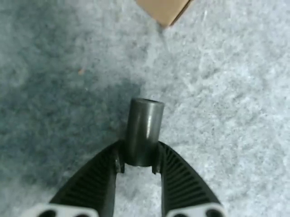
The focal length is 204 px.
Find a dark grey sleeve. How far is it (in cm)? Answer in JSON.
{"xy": [143, 130], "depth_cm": 11.1}
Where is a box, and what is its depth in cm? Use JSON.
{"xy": [165, 10], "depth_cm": 13.1}
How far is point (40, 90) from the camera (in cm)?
11.9
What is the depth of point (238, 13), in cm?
17.3
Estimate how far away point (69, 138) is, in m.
0.12
